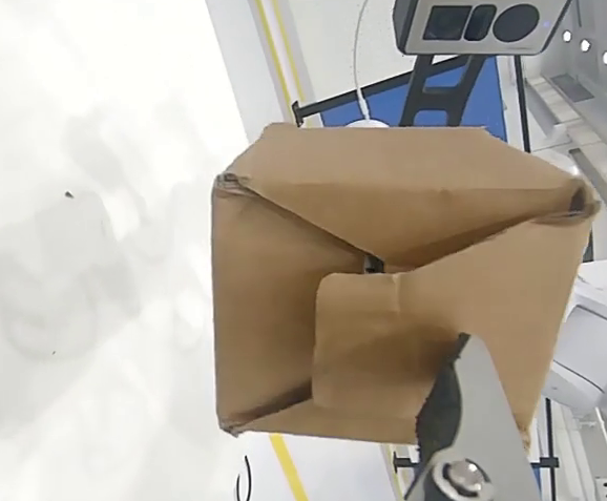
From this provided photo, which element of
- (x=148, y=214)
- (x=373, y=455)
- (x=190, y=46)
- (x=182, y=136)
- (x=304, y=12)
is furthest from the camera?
(x=373, y=455)

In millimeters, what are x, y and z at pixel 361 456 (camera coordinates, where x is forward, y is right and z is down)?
(3225, 384, 1313)

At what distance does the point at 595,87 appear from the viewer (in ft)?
22.39

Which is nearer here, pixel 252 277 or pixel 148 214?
pixel 252 277

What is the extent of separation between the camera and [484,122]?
289.4 centimetres

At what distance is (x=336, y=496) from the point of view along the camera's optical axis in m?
2.64

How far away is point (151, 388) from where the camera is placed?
0.37m

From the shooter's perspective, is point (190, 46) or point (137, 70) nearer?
point (137, 70)

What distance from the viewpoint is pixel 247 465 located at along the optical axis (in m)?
1.78

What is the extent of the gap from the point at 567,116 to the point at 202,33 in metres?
7.00

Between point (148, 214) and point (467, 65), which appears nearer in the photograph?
point (467, 65)

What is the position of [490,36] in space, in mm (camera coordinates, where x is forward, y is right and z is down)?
(253, 81, -94)

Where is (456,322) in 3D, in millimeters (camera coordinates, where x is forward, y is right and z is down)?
(131, 37, 18)

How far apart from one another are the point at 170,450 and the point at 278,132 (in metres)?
0.31

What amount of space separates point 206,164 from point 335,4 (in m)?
2.56

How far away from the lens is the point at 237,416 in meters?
0.15

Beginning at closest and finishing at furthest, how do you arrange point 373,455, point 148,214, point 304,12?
point 148,214
point 304,12
point 373,455

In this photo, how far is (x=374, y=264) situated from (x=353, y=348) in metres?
0.02

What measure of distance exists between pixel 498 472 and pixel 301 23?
3.05 meters

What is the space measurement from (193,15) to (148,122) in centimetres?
19.9

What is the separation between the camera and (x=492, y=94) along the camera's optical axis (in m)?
2.84

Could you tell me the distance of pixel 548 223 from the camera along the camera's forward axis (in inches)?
4.95

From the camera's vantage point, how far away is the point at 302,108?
10.095ft
